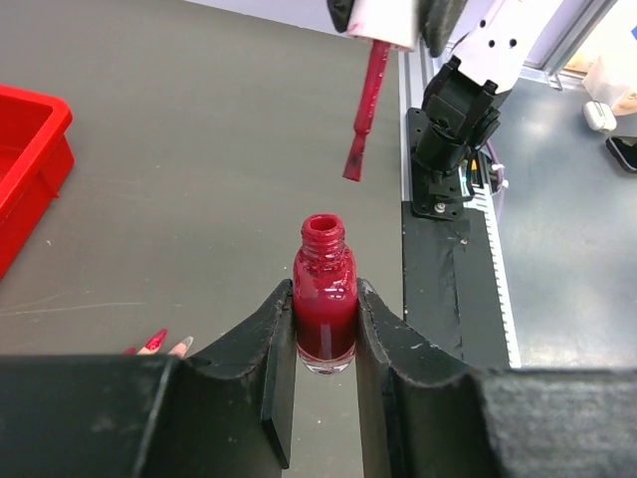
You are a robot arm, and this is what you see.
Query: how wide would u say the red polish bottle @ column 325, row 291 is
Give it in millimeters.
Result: 19 millimeters
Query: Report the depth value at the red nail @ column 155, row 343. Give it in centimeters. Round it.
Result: 34 centimeters
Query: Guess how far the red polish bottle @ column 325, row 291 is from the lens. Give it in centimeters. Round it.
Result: 11 centimeters
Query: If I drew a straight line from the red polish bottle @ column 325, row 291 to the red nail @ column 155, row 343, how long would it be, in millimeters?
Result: 287 millimeters
